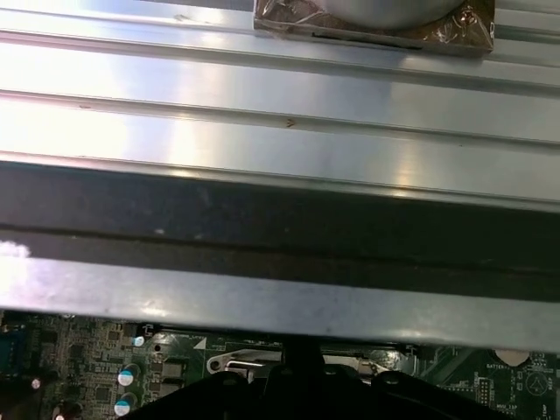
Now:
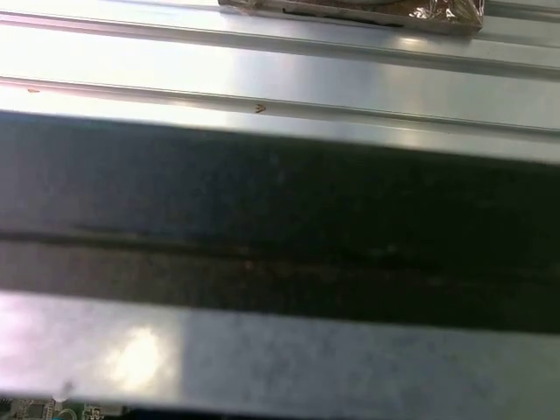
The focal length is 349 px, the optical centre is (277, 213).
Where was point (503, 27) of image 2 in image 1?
[513, 49]
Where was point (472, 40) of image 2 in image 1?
[484, 61]
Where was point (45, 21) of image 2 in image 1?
[101, 45]
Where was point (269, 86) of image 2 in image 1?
[299, 102]
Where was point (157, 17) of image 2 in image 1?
[198, 41]
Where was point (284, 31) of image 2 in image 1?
[313, 53]
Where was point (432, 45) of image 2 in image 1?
[447, 66]
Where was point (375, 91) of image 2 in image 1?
[395, 107]
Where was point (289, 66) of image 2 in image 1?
[316, 85]
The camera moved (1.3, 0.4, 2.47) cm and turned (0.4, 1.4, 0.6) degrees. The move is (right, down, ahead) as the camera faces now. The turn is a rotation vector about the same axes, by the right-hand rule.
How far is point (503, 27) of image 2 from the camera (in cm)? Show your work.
In image 1: (513, 49)
Lens distortion: small
Without the rotation = (513, 49) rotated by (-0.4, -1.4, -0.6) degrees = (498, 52)
Disparity in y = 52 - 27 = 25 px
Pixels from centre = 52 - 213 = -161 px
Depth = (focal length * move down - pixels from centre * move ahead) / disparity = (349 * 0.4 - (-161) * 2.47) / 25 = (139.6 - (-397.67)) / 25 = 537.27 / 25 = 21.5 cm
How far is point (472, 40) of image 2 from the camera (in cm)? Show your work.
In image 1: (484, 61)
Lens distortion: small
Without the rotation = (484, 61) rotated by (-0.4, -1.4, -0.6) degrees = (470, 64)
Disparity in y = 64 - 40 = 24 px
Pixels from centre = 64 - 213 = -149 px
Depth = (focal length * move down - pixels from centre * move ahead) / disparity = (349 * 0.4 - (-149) * 2.47) / 24 = (139.6 - (-368.03)) / 24 = 507.63 / 24 = 21.2 cm
